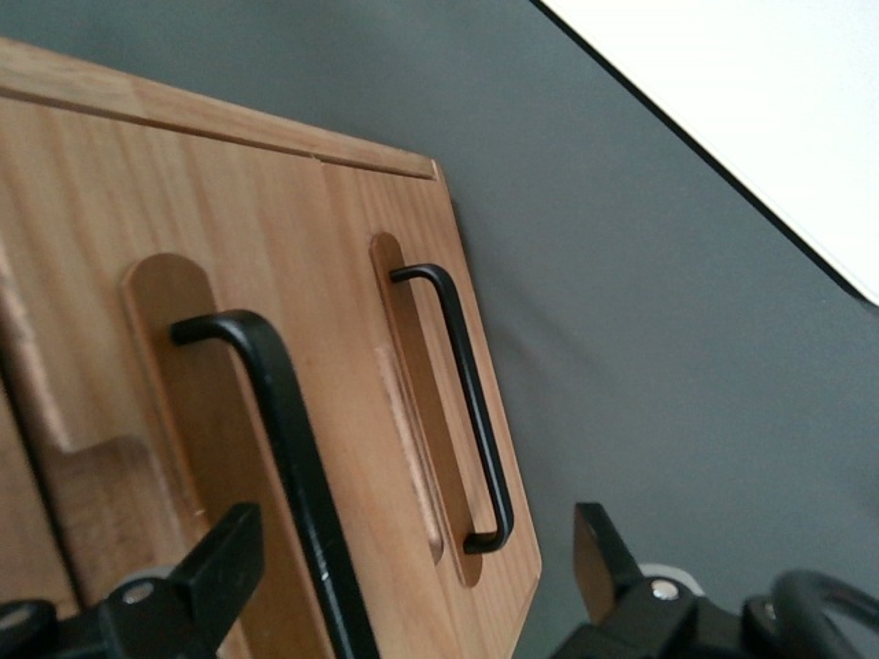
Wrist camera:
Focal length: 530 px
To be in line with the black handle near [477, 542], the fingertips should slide 0.03 m to the right.
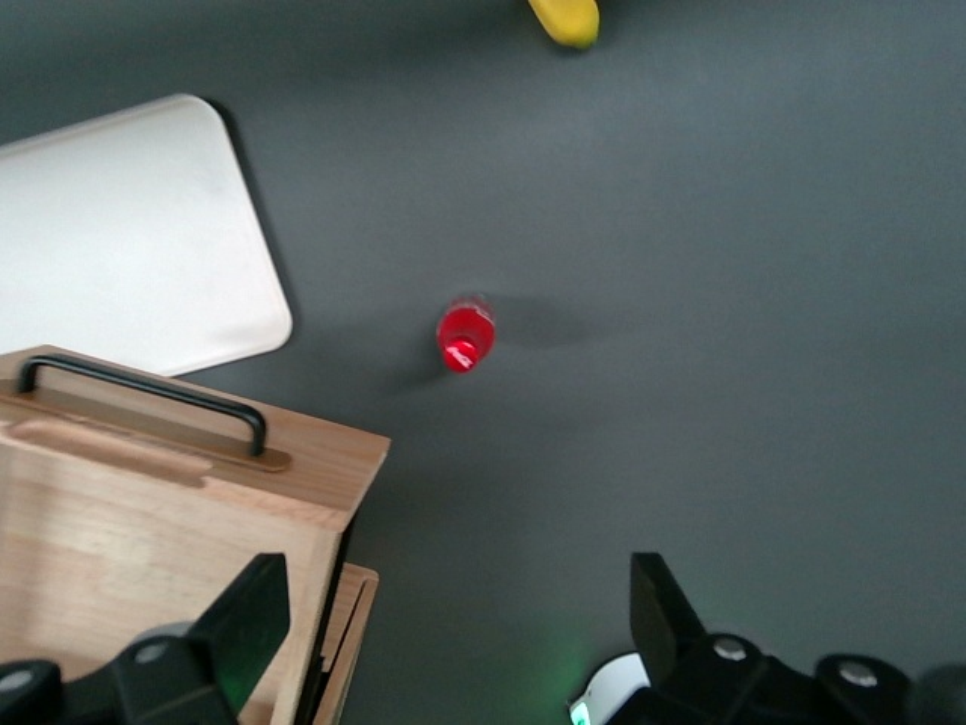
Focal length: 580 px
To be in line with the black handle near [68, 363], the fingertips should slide 0.27 m to the left.
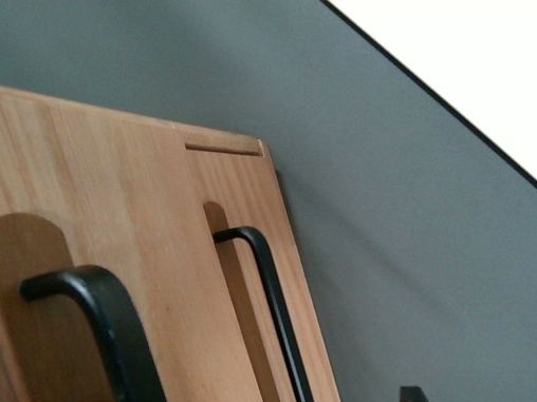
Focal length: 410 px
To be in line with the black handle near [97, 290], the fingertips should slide 0.05 m to the left.
